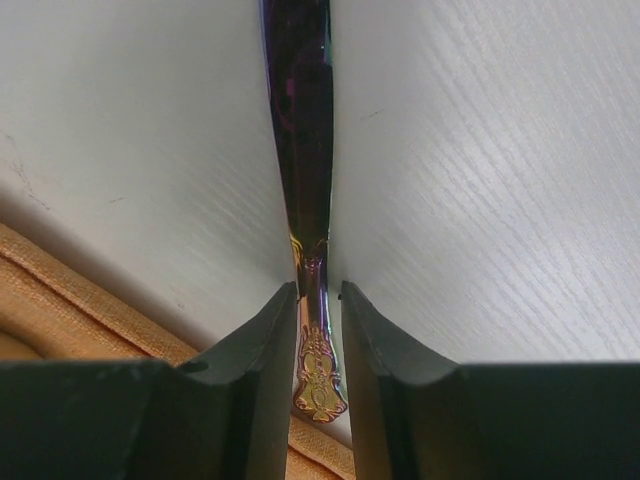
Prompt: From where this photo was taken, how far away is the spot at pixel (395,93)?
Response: around 112 mm

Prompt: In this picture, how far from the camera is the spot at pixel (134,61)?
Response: around 115 mm

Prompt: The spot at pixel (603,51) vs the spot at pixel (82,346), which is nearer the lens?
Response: the spot at pixel (603,51)

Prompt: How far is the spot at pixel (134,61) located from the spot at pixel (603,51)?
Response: around 130 mm

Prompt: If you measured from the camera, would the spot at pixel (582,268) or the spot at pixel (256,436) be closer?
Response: the spot at pixel (256,436)

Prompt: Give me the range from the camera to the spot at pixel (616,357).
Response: around 157 mm

